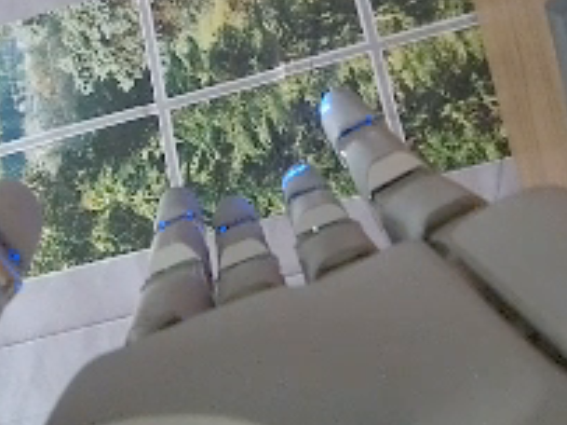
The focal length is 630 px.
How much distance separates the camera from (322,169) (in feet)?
1.815

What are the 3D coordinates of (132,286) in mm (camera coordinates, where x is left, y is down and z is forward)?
(136, 58, 552)

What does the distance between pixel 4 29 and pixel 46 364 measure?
302 millimetres

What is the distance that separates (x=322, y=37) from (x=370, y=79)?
5.6cm

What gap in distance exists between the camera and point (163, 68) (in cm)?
57.3

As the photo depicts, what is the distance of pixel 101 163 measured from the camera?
22.33 inches

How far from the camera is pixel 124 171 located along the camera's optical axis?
1.853 feet

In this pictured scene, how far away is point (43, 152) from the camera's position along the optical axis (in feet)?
1.878

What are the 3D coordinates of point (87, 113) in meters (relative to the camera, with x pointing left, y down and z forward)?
(0.188, -0.087, 0.574)

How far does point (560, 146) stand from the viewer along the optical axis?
435 millimetres

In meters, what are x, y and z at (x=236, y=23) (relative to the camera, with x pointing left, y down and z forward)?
(0.047, -0.164, 0.573)

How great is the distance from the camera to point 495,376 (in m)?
0.066

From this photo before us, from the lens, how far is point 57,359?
21.63 inches

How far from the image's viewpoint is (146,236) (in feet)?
1.825

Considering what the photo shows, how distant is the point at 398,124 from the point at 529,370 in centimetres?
50.4
